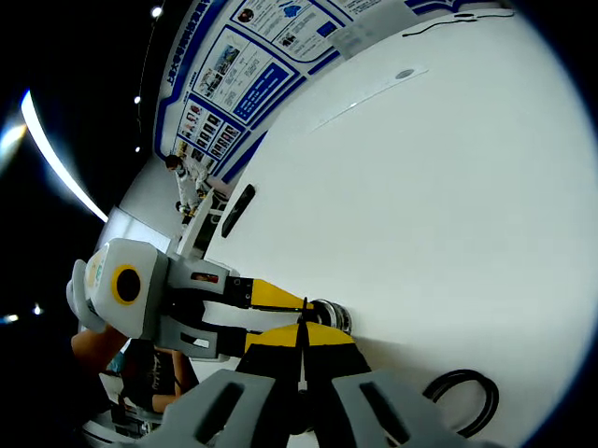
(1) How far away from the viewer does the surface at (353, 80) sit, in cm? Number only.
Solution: 39.5
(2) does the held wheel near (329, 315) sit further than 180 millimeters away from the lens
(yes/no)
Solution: No
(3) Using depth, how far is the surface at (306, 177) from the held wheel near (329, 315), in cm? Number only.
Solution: 22.7
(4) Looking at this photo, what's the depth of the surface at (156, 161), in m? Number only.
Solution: 3.272
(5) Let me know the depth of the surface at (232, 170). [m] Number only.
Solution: 3.246
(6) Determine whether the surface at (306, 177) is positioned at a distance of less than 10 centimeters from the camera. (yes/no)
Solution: No
